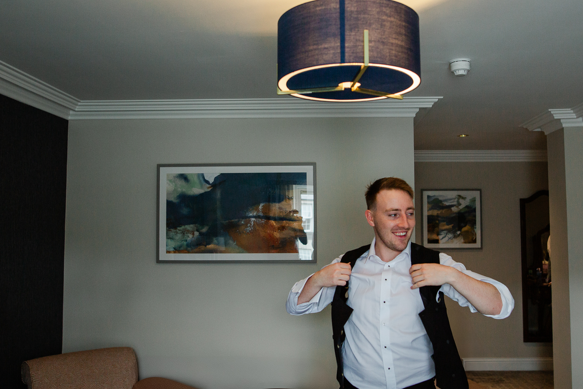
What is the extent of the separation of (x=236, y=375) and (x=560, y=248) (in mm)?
2816

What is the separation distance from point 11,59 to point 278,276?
222cm

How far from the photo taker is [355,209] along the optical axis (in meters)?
3.96

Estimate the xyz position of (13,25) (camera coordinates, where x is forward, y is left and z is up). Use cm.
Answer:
(258, 131, 80)

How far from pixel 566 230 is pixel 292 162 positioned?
228 centimetres

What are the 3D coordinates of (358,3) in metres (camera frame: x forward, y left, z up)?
(1.67, -0.21, 0.60)

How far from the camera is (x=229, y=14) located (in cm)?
243

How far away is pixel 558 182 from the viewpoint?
14.2ft

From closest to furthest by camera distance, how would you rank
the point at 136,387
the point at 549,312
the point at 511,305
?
the point at 511,305, the point at 136,387, the point at 549,312

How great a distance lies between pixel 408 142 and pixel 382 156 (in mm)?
223

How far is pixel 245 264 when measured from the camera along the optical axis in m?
4.02

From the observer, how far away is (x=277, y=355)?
3970 millimetres

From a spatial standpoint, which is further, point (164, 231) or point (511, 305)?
point (164, 231)

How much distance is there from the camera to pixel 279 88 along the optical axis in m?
1.95

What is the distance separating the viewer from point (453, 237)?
648cm

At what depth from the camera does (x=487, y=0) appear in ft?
7.25

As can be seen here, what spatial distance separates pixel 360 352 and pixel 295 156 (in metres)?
2.17

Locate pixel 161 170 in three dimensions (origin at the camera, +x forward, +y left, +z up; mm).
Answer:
(4092, 988, 184)

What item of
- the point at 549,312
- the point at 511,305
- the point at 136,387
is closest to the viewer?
the point at 511,305

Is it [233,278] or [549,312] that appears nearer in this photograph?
[233,278]

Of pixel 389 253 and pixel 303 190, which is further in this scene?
pixel 303 190

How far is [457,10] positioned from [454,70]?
0.74 meters

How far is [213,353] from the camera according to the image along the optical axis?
158 inches
